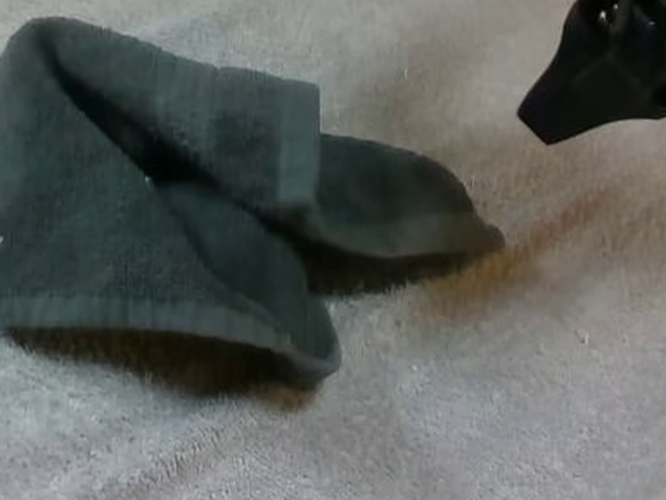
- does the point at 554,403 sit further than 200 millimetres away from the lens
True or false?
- true
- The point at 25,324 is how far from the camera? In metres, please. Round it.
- approx. 0.41 metres
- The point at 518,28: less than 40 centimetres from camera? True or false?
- false
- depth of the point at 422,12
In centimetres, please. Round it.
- approx. 63 centimetres
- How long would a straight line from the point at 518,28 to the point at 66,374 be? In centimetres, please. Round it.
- approx. 38 centimetres
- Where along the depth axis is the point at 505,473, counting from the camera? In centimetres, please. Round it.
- approx. 45 centimetres
